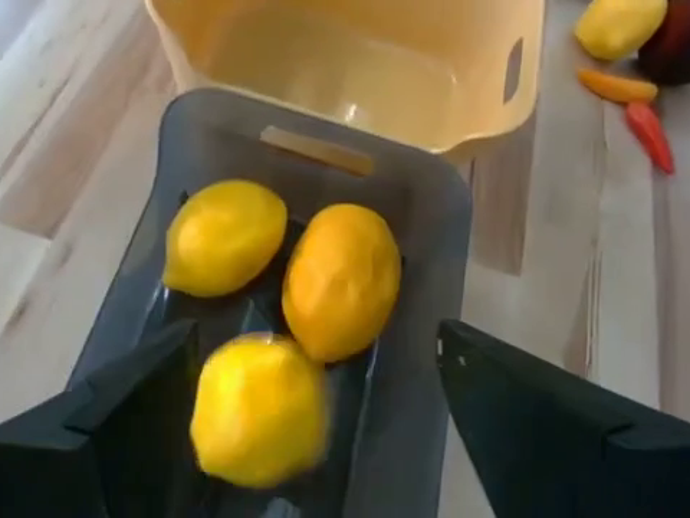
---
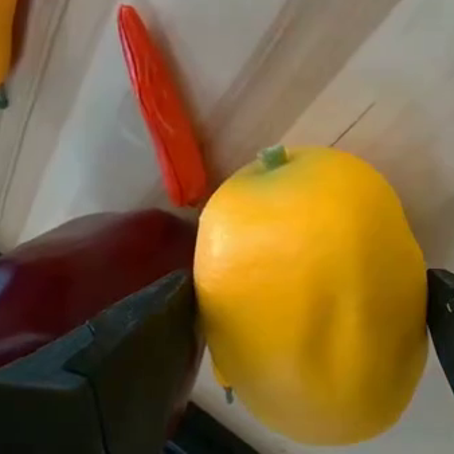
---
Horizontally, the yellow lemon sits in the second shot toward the right.
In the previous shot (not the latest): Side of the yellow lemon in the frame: left.
